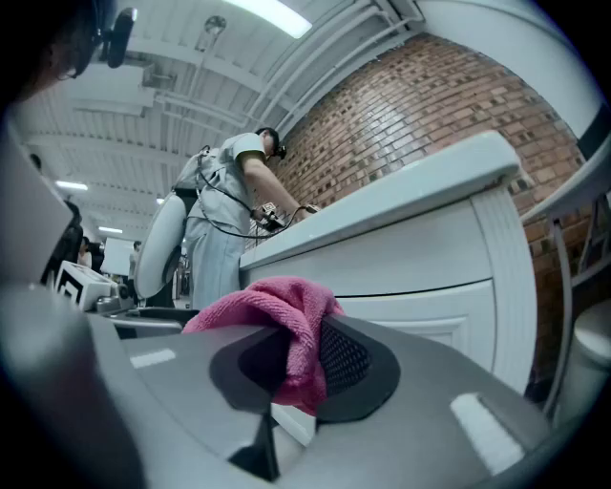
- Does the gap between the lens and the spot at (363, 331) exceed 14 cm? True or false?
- false
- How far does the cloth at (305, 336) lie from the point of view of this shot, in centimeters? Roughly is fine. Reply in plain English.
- The depth is 8 cm.
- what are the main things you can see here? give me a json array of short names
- ["pink cloth", "gripper", "white furniture with a countertop", "person", "brick wall", "ceiling lights", "ceiling pipes", "chair"]
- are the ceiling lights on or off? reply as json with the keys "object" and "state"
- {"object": "ceiling lights", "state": "on"}
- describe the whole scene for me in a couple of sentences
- a grey gripper is in the foreground with a bright pink cloth at its jaws, next to a piece of white furniture with a flat top. a person wearing gear on their head and back stands at the furniture with their hands near the top, in front of a brick wall. the room has a white ceiling with exposed pipes and bright lights, and there's more equipment off to the left.
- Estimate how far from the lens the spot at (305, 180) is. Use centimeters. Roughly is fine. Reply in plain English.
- About 113 cm.
